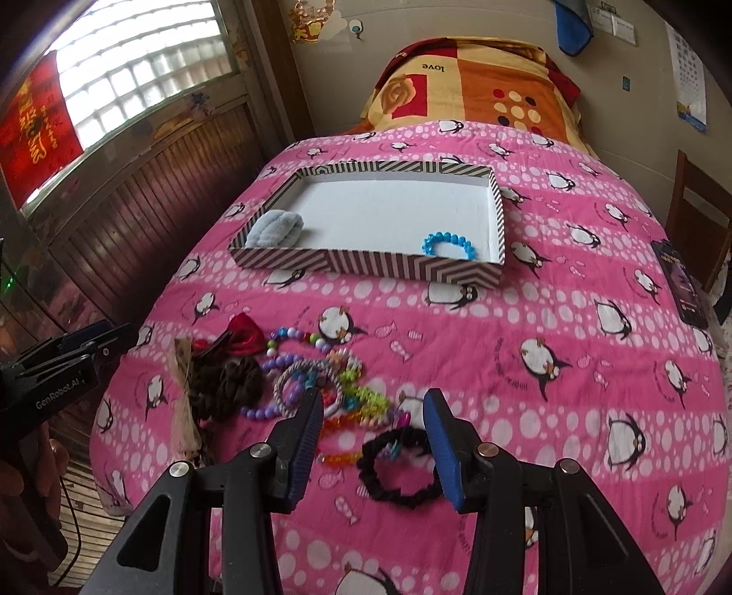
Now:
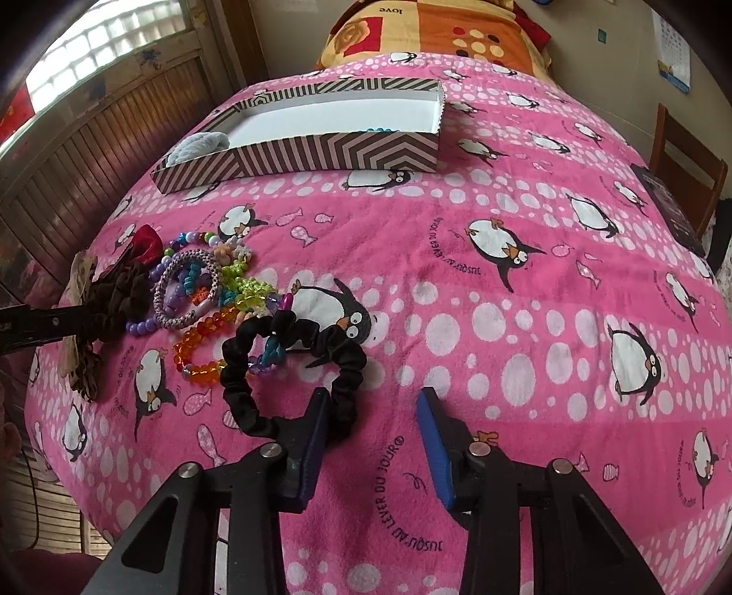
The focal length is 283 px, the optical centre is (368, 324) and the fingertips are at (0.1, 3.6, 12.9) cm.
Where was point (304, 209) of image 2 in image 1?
[398, 323]
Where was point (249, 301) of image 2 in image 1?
[374, 411]
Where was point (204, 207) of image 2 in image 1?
[296, 298]
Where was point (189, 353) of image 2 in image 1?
[317, 442]
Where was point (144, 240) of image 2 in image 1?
[245, 330]
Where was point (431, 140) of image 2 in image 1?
[498, 268]
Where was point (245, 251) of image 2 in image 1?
[357, 363]
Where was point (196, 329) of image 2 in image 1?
[323, 426]
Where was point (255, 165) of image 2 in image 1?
[344, 265]
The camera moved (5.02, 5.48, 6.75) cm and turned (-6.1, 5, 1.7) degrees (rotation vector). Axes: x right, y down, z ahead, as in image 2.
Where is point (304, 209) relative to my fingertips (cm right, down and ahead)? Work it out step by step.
In image 1: (398, 323)
Lens distortion: too large to triangulate
Depth by eye: about 19.0 cm
Right of the camera: about -4.6 cm
Down from the camera: about -8.3 cm
Offset = (right, down, depth) - fingertips = (-4.6, -8.3, 19.0) - (0.1, 3.6, 12.9) = (-4.7, -11.9, 6.1) cm
Would closing now pinch that exact spot? no
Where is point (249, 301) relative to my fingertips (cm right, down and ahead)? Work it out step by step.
In image 1: (374, 411)
Lens distortion: small
Without the rotation = (374, 411) rotated by (6.1, -5, -1.7) degrees = (352, 379)
Disparity in x = 352 - 249 = 103 px
Pixels from centre = 352 - 368 = -16 px
Depth = (focal length * move right - pixels from centre * move ahead) / disparity = (283 * 5.02 - (-16) * 6.75) / 103 = (1420.66 - (-108)) / 103 = 1528.66 / 103 = 14.8 cm
Right of the camera: about -6.7 cm
Down from the camera: about -1.3 cm
Offset = (right, down, depth) - fingertips = (-6.7, -1.3, 14.8) - (0.1, 3.6, 12.9) = (-6.8, -4.9, 1.9) cm
Would closing now pinch that exact spot? no
